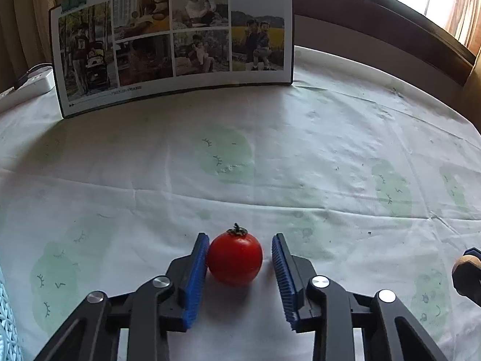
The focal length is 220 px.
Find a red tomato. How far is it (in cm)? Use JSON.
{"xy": [234, 257], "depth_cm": 10.3}
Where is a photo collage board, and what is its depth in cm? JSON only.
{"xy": [176, 44], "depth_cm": 20.4}
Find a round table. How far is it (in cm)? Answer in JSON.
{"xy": [314, 148], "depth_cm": 19.0}
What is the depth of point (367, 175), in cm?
17.7
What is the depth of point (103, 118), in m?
0.20
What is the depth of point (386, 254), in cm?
13.0
